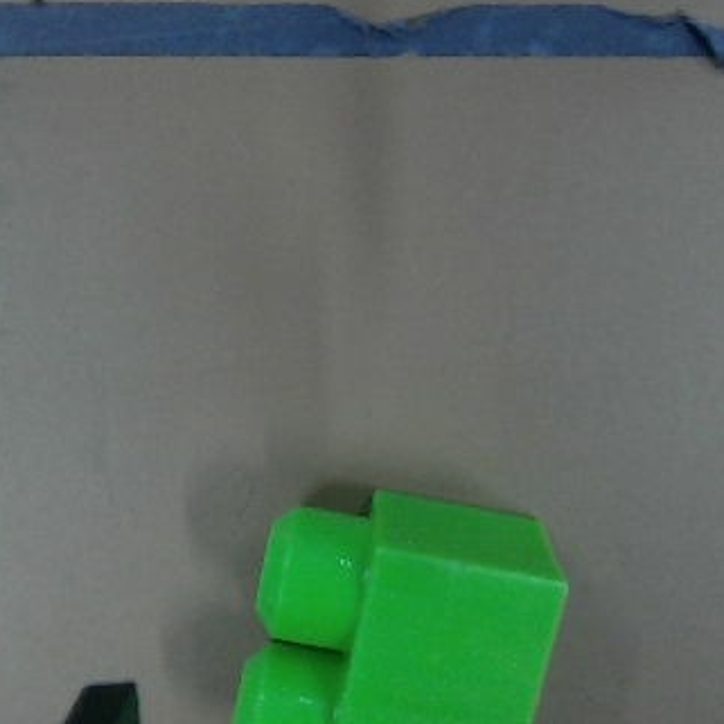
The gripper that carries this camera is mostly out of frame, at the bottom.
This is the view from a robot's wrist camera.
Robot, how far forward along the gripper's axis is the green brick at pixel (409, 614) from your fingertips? about 0.039 metres
